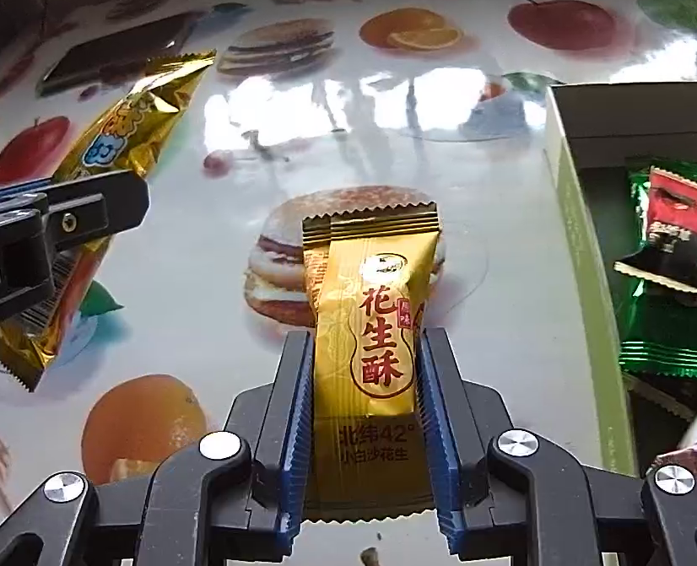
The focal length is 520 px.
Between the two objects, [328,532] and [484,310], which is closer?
[328,532]

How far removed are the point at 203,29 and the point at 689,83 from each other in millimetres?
398

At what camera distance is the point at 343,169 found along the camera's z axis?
0.275 metres

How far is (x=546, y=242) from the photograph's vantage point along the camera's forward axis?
0.222 meters

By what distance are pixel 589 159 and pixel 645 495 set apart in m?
0.208

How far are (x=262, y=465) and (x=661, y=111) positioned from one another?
0.837ft

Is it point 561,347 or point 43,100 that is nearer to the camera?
point 561,347

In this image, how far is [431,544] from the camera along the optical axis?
0.537 ft

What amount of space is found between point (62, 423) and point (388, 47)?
1.027 ft

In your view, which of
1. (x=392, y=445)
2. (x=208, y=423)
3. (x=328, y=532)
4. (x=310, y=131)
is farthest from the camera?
(x=310, y=131)

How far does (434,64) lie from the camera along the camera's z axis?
31.6 centimetres

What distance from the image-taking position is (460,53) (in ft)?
1.046

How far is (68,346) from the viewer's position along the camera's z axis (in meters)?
0.243

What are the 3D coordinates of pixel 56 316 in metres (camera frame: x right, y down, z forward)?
(-0.087, 0.013, 0.138)

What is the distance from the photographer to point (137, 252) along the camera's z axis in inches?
10.64

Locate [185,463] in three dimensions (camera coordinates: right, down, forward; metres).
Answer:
(-0.026, 0.030, 0.078)

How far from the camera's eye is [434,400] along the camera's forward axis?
0.096 m
